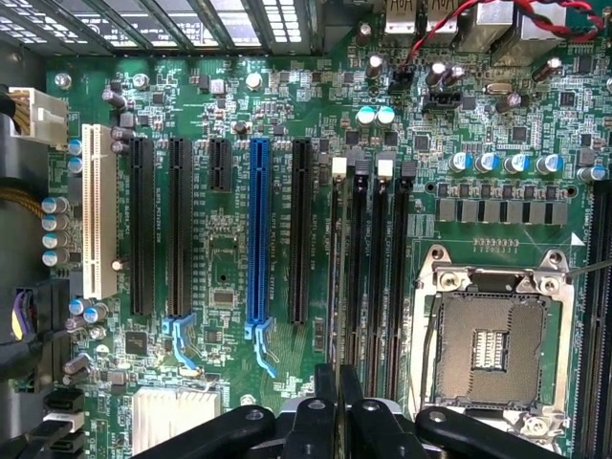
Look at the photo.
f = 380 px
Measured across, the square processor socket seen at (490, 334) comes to 5.0 cm.
